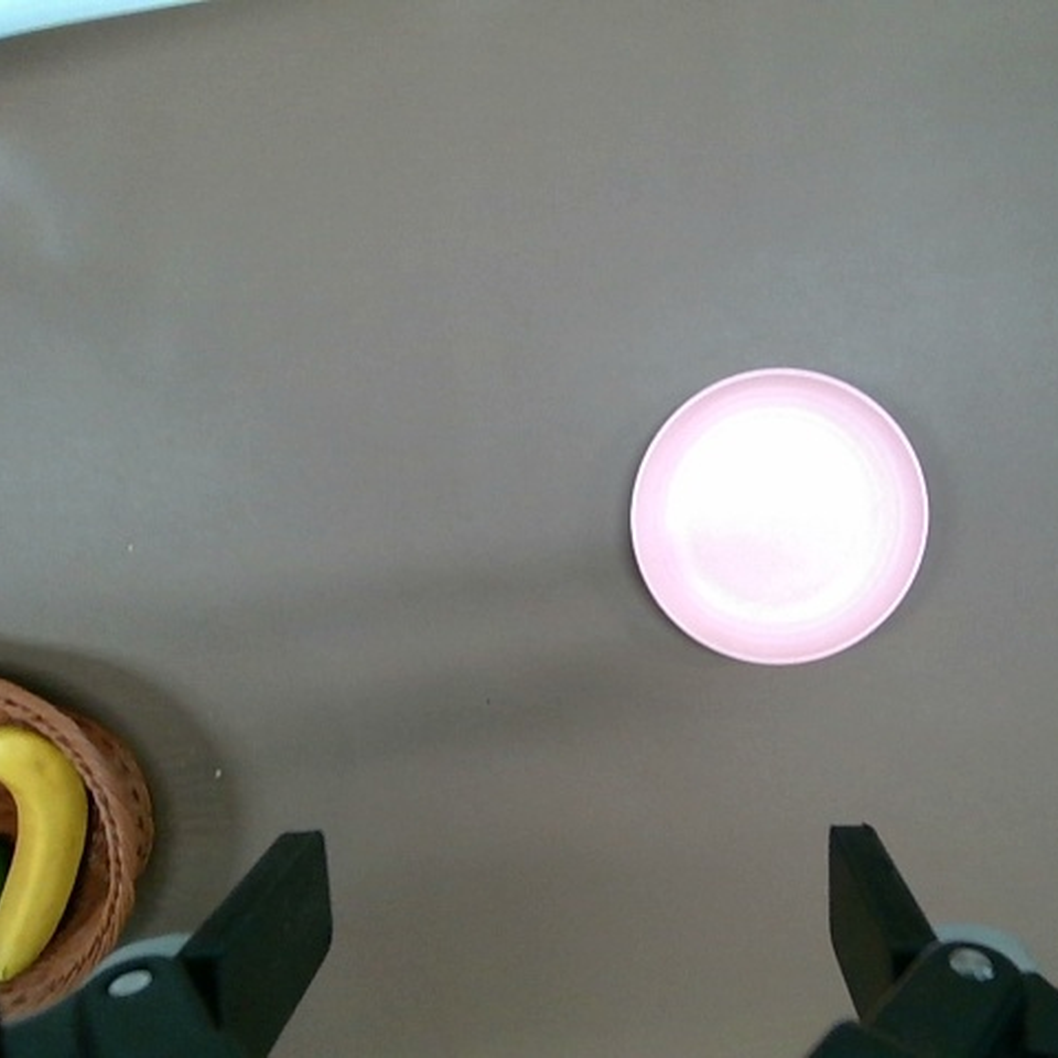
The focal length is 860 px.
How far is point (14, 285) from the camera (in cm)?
61.5
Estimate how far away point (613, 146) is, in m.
0.58
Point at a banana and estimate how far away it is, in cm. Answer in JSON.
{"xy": [20, 759], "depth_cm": 56.9}
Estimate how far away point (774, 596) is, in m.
0.59
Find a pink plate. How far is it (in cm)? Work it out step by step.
Pixel: (779, 508)
Opposite edges: (631, 515), (926, 515)
Apparent size = 926 − 631 = 295 px
Real size ≈ 19.8 cm
Distance from the camera = focal length × real size / apparent size = 860 × 19.8 / 295 = 57.7 cm
